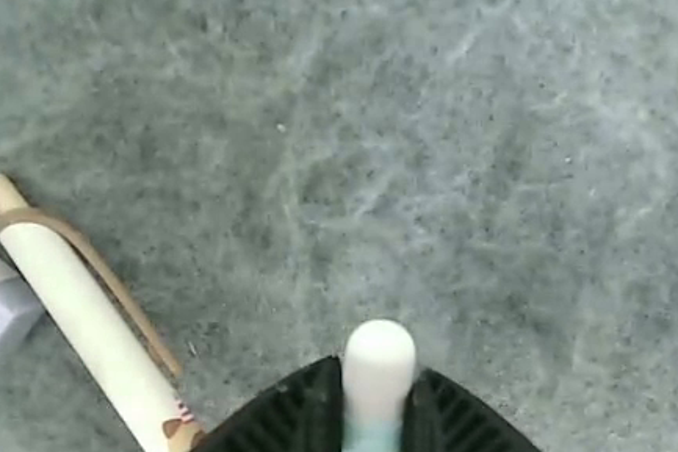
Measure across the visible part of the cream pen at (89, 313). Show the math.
Real span ≈ 1.6 cm
Opposite edges: (63, 332), (126, 289)
Span in the image = √((126 − 63)² + (332 − 289)²) = 76 px
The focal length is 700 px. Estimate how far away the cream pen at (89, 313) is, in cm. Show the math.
Depth = focal length × real span / span in the image = 700 × 1.6 / 76 = 14.7 cm
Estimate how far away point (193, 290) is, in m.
0.153
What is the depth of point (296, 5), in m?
0.143
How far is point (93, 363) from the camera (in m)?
0.138
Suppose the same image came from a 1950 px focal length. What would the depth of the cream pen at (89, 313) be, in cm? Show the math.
Depth = focal length × real span / span in the image = 1950 × 1.6 / 76 = 41.1 cm
